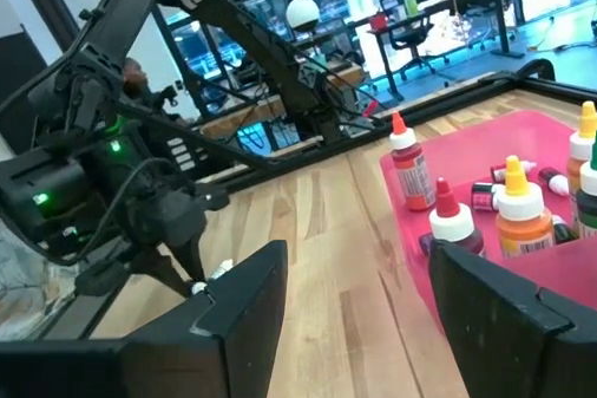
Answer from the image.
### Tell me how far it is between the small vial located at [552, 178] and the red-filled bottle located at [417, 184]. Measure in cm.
Around 13.8 cm.

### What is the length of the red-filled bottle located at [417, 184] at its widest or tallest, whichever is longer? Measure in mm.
Roughly 119 mm.

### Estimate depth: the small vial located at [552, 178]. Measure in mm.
I'd say 391 mm.

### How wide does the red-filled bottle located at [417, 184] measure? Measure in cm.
Something like 3.4 cm.

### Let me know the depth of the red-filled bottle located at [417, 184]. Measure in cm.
It's roughly 44.0 cm from the lens.

